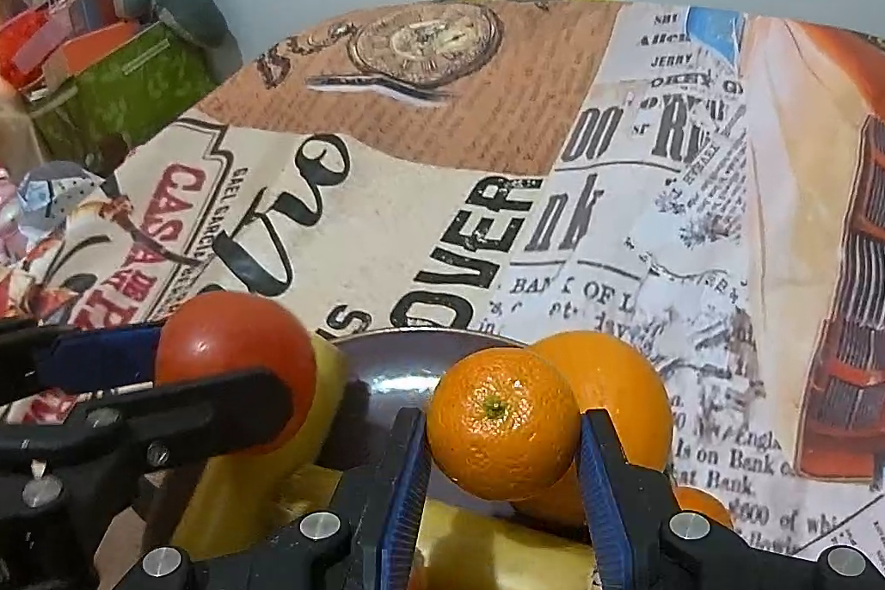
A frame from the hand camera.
Jaw opening for the small orange at pixel (501, 412), in mm? Answer in JSON.
Answer: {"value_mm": 31}
At what distance from the camera does the tomato at pixel (219, 330) appear, in mm? Answer in JSON.
Answer: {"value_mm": 122}
distance camera the small orange at pixel (501, 412)
Report lengths in mm. Answer in JSON.
Answer: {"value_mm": 103}
